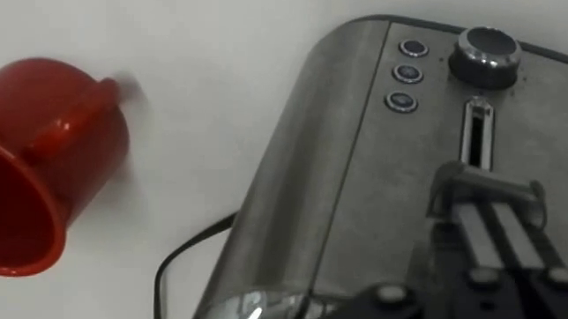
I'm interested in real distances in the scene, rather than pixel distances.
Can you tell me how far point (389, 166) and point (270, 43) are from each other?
144 millimetres

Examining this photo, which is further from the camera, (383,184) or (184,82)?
(184,82)

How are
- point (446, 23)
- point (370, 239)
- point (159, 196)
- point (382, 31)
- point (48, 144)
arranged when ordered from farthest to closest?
point (159, 196) → point (48, 144) → point (446, 23) → point (382, 31) → point (370, 239)

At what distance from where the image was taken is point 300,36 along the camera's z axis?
314mm

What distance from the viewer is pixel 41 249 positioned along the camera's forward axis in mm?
346

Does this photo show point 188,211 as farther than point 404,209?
Yes

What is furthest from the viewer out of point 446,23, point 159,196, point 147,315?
point 147,315

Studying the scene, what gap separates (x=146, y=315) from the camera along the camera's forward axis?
0.473 metres

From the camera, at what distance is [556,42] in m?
0.279

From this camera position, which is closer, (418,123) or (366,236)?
(366,236)

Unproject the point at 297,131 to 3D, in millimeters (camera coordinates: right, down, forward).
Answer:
(5, -9, 217)

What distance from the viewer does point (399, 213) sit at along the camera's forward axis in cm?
18.1

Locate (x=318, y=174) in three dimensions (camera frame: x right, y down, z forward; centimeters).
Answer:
(1.1, 0.5, 19.2)

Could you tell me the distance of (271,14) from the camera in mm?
313

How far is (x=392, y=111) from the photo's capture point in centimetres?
21.7

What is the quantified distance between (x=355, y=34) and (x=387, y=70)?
0.094ft

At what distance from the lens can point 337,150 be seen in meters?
0.201

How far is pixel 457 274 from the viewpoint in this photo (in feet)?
0.424

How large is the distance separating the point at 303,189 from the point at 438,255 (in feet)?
0.164

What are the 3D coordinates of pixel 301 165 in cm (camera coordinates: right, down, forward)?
(0.5, 0.2, 19.8)

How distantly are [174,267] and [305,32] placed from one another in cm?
19.8

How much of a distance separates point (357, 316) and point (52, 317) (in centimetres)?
44.4

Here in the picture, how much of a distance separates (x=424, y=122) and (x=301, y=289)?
8.3 cm
